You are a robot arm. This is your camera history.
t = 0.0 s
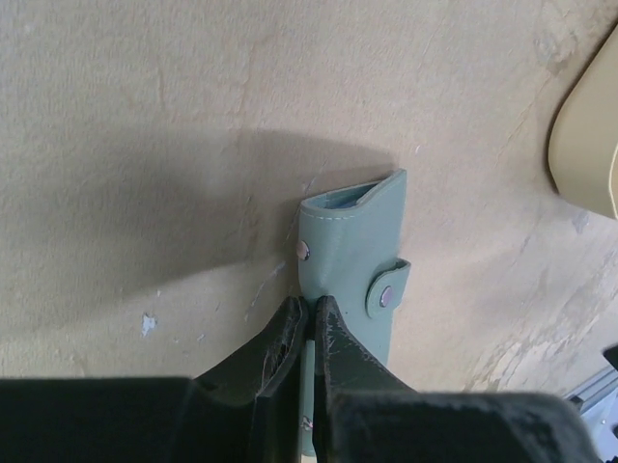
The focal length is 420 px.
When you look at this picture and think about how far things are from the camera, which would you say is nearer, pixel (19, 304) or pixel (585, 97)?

Pretty sure it's pixel (19, 304).

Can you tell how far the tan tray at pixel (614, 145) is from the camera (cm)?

Around 21.7 centimetres.

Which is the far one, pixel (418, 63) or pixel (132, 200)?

Pixel (418, 63).

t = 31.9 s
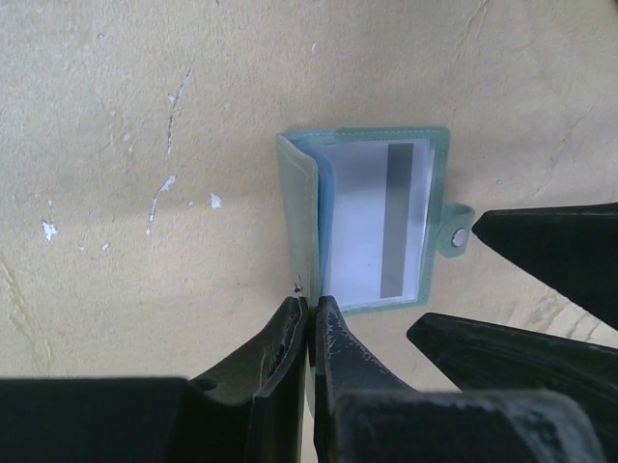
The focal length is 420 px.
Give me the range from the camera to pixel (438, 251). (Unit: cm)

23.3 centimetres from the camera.

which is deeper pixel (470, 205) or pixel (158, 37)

It's pixel (470, 205).

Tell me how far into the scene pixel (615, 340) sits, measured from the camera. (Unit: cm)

Its depth is about 30.3 centimetres.

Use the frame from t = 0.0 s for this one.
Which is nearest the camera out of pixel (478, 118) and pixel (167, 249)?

Pixel (167, 249), it seems.

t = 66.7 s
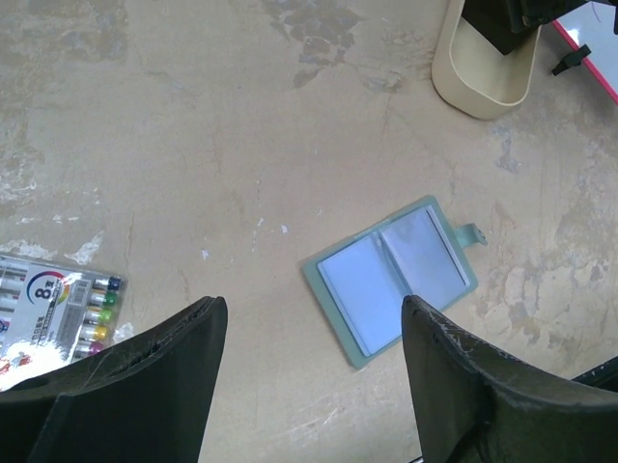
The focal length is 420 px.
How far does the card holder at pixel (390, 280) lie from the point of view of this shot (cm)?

38.1 centimetres.

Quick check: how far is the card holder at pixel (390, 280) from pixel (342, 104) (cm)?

Around 17.9 centimetres, point to point.

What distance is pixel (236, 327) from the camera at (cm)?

Approximately 34.3 centimetres.

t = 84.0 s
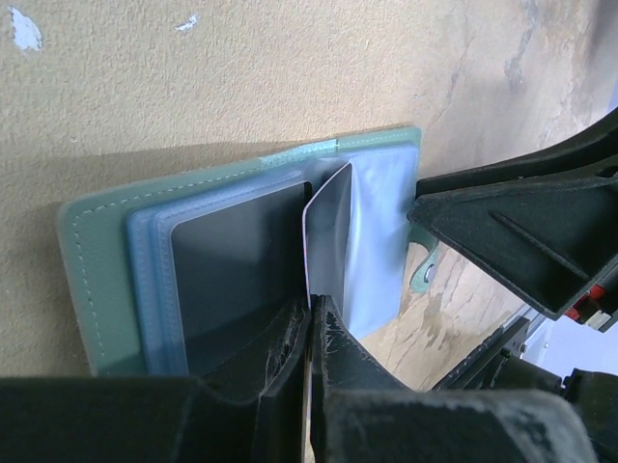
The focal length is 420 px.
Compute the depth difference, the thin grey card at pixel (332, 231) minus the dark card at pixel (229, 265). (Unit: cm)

Depth difference is 3.4 centimetres.

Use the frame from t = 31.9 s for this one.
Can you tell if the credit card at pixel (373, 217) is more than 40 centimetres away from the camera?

no

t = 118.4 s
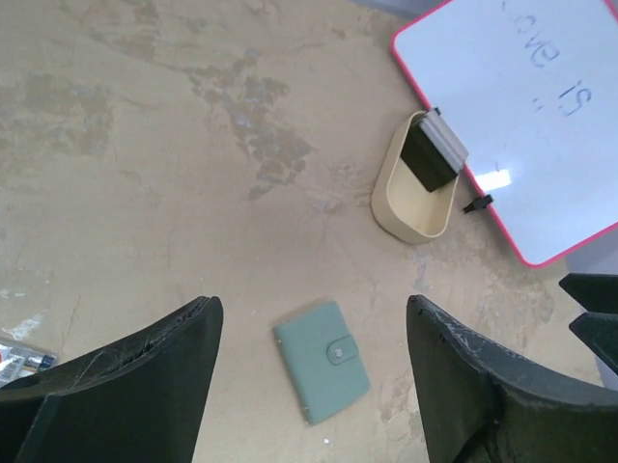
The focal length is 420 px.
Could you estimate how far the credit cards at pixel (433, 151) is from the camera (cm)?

That's 55.6 centimetres.

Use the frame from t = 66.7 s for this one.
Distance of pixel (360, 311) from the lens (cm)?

Close to 36.7 centimetres.

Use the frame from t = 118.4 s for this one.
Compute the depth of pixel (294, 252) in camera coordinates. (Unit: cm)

Looks like 47.2 centimetres.

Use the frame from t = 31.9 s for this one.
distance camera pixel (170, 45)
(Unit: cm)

Its depth is about 16.8 centimetres.

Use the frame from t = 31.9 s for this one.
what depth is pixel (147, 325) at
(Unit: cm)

It's 21.3 centimetres away.

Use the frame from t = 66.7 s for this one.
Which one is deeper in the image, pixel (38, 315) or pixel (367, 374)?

The farther one is pixel (367, 374).

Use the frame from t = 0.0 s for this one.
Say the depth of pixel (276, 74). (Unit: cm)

Around 14.5 centimetres.

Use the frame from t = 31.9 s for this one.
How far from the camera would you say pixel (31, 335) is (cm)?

20.2 centimetres from the camera.

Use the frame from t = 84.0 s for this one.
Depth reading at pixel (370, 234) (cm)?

Depth: 18.9 centimetres.

